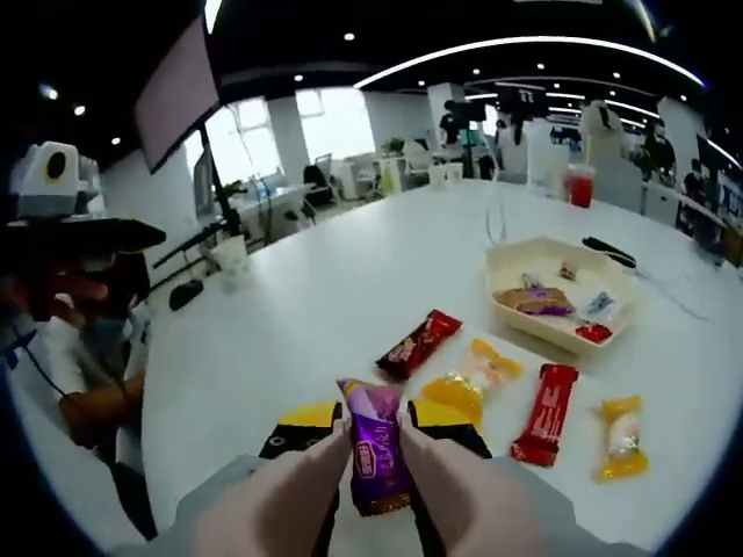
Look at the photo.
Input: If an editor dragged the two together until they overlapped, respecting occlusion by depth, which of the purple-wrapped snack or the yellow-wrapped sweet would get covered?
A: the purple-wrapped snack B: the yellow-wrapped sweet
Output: B
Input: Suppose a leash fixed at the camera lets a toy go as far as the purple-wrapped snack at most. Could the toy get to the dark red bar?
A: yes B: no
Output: B
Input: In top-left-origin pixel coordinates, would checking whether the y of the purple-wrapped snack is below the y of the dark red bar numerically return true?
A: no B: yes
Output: A
